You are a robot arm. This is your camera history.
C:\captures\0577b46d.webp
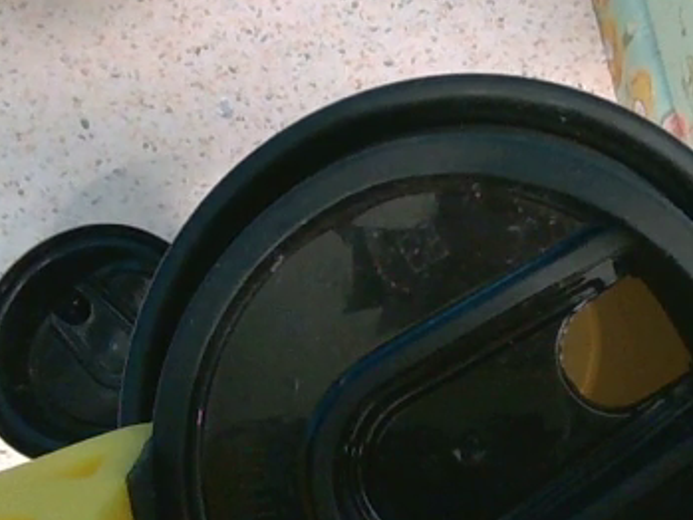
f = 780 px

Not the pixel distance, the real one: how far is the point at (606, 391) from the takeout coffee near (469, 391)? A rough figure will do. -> 17 mm
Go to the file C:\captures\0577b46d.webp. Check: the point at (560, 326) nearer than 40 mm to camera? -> no
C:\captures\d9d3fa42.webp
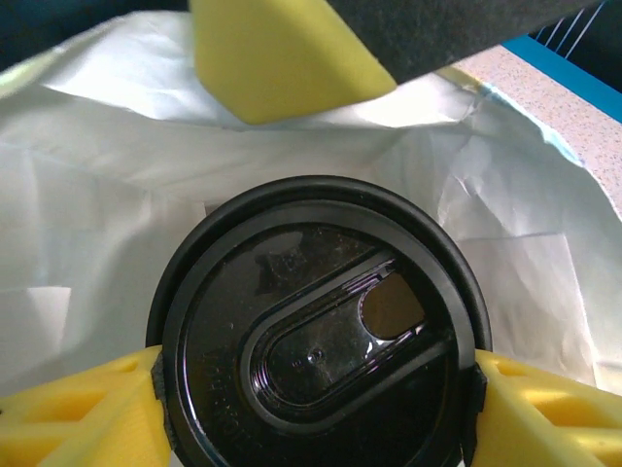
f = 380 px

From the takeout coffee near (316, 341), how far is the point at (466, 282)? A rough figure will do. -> 38 mm
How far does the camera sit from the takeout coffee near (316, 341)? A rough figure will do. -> 88 mm
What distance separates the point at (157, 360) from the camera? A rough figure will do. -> 82 mm
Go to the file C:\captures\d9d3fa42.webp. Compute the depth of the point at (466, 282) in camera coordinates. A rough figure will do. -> 90 mm
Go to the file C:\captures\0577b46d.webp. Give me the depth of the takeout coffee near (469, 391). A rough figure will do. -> 94 mm
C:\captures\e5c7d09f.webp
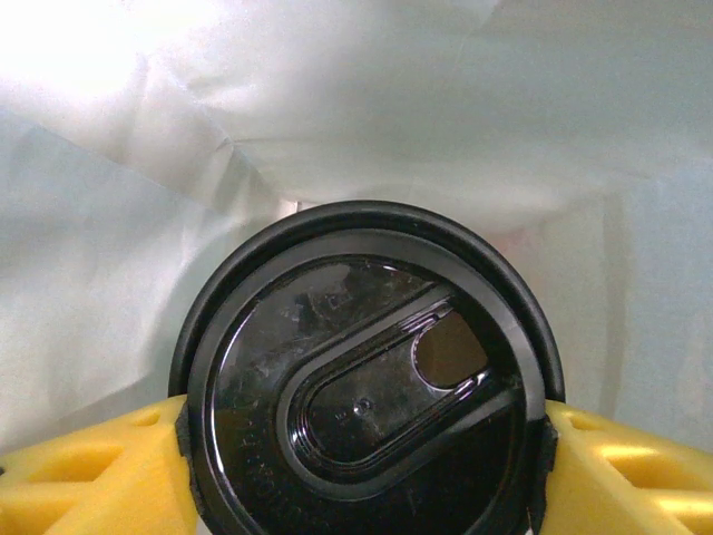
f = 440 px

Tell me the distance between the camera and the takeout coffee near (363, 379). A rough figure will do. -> 92 mm
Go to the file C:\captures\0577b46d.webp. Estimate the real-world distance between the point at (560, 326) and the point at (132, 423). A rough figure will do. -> 53 mm
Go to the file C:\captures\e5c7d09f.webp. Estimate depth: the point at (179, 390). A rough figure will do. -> 94 mm
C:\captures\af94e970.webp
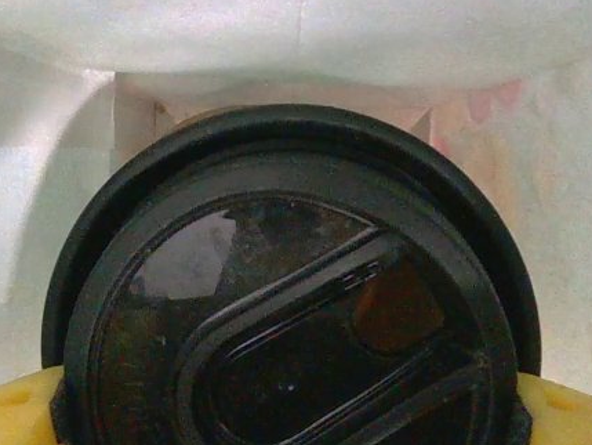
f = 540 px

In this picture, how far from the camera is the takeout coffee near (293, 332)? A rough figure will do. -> 90 mm
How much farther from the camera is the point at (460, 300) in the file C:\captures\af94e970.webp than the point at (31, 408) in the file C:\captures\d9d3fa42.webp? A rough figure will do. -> 21 mm
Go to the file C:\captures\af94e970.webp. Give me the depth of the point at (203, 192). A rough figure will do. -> 85 mm
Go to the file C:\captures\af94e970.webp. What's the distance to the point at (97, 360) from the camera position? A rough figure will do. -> 86 mm
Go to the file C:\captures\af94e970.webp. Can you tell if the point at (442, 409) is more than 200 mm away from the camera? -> no
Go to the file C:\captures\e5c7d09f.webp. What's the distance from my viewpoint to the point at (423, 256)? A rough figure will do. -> 89 mm
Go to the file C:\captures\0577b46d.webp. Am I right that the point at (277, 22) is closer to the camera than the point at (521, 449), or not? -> no
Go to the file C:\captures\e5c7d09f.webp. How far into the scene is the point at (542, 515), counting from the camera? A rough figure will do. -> 83 mm
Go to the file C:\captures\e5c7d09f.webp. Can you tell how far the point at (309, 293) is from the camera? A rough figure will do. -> 92 mm
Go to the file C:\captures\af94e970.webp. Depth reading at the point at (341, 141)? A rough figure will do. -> 94 mm
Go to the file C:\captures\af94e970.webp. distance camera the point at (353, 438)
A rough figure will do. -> 87 mm
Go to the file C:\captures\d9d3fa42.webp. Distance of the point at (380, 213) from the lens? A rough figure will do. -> 93 mm
